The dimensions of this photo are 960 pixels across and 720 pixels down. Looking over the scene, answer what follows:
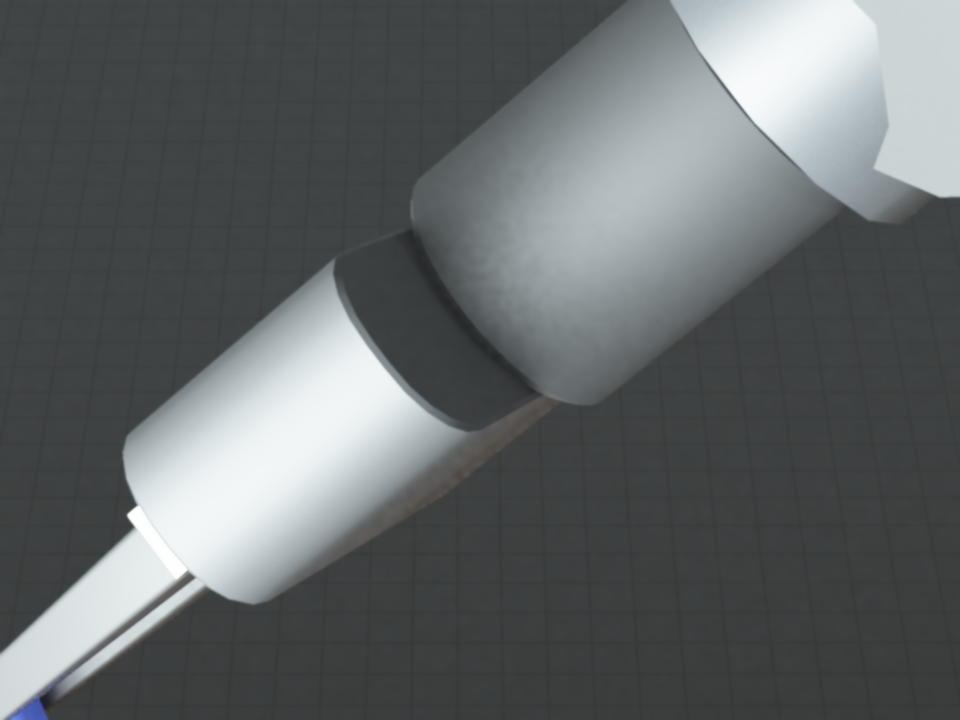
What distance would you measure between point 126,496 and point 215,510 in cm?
215.5

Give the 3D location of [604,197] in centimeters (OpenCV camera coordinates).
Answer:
(2.3, -3.0, 59.2)

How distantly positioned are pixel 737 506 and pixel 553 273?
2.14 metres

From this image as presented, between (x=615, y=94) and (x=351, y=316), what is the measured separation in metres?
0.07

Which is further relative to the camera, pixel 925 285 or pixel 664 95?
pixel 925 285

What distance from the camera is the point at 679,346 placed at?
2.90 metres

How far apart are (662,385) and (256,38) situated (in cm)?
70.8

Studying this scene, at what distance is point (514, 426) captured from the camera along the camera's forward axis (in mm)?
649

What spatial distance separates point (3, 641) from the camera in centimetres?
258.2

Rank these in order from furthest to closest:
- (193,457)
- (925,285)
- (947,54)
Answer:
(925,285) → (193,457) → (947,54)

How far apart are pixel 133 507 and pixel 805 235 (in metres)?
2.15

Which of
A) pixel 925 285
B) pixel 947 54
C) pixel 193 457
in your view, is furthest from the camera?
pixel 925 285

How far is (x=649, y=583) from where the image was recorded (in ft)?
8.67

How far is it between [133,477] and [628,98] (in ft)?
0.39

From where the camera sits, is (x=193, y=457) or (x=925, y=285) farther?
(x=925, y=285)

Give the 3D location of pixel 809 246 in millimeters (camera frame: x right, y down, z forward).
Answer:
(315, -109, 3023)

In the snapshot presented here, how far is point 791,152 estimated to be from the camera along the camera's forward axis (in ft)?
1.88

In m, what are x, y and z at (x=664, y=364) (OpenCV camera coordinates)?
(0.168, 0.004, 2.877)

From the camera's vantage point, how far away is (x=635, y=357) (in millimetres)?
614

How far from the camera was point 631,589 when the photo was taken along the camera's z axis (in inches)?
103.76

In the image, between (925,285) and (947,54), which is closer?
(947,54)

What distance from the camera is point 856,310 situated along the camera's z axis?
2943 mm

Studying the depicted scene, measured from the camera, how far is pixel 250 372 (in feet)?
1.92
